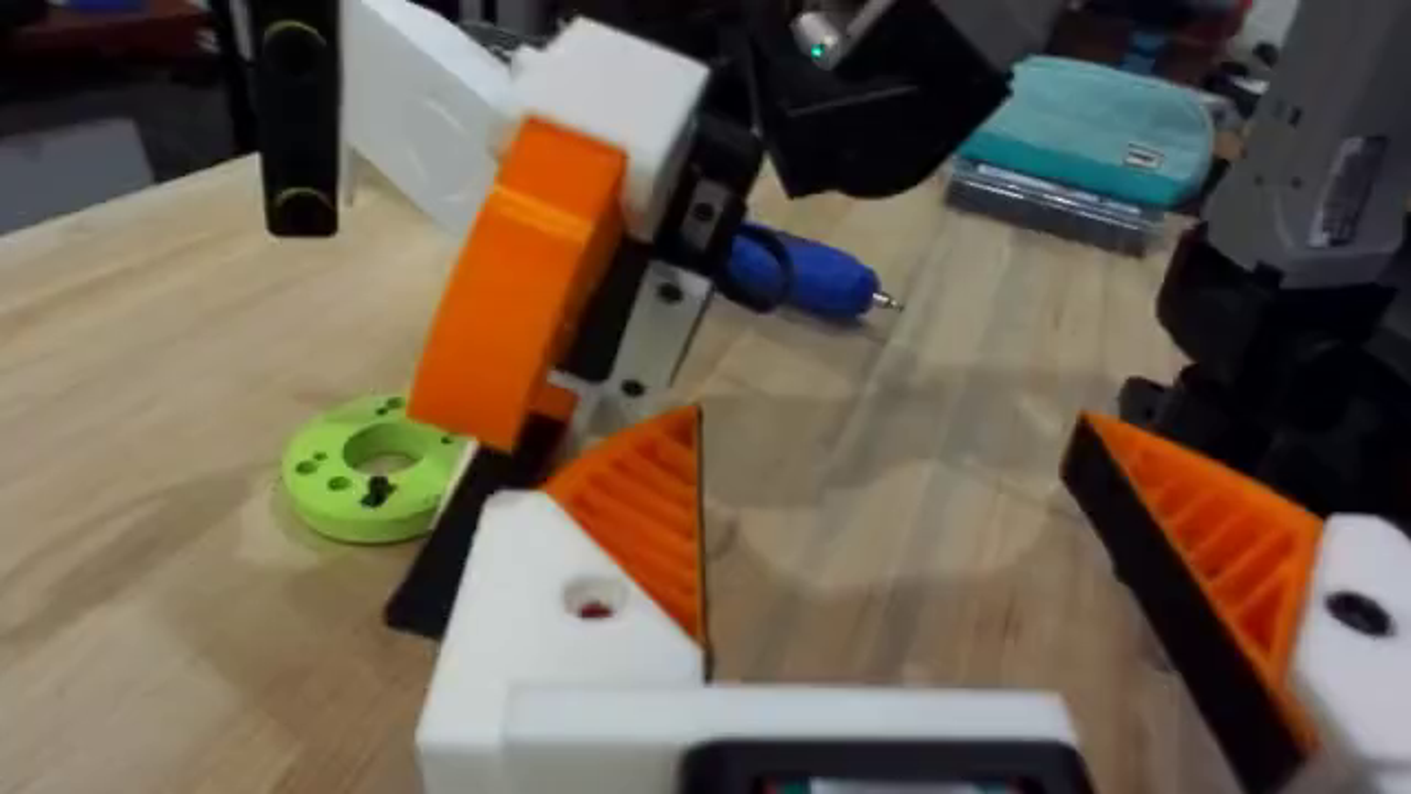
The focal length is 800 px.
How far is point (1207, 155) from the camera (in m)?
0.74
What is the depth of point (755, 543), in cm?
38.9
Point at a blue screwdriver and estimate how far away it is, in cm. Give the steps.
Position in the image: (830, 285)
Edges: (806, 312), (825, 245)
Size in pixels = √((825 − 806)² + (312 − 245)²) = 70 px
Physical size ≈ 4.9 cm
Depth = focal length × physical size / size in pixels = 800 × 4.9 / 70 = 56.0 cm
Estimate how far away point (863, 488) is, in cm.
43.2
